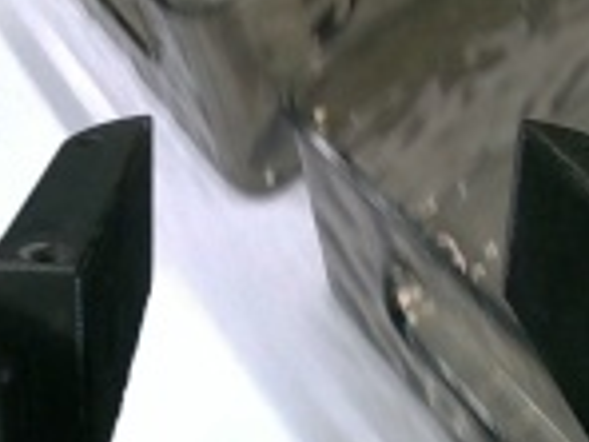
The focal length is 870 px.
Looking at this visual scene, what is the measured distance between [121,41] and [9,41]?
0.174 ft

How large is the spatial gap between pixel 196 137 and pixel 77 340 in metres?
0.184

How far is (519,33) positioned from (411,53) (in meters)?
0.037

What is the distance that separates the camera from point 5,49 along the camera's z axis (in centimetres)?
30.1

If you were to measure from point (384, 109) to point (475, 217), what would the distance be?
54 mm

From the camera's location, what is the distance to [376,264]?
177mm

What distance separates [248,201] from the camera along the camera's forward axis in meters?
0.251

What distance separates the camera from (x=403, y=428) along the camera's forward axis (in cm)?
21.0

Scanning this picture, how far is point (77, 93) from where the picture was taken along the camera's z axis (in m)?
0.283

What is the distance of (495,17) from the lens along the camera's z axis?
0.199 metres

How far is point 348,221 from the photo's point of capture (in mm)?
176

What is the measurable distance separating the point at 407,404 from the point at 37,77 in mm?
166

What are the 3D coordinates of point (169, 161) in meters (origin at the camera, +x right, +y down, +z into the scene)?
(-0.039, -0.019, 0.264)

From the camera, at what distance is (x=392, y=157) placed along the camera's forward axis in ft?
0.701

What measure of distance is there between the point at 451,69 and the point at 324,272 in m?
0.065

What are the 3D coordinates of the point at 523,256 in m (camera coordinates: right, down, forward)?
(0.026, 0.004, 0.103)

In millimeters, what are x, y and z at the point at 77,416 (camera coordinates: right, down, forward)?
(-18, 16, 74)

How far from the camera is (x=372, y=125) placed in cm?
19.8
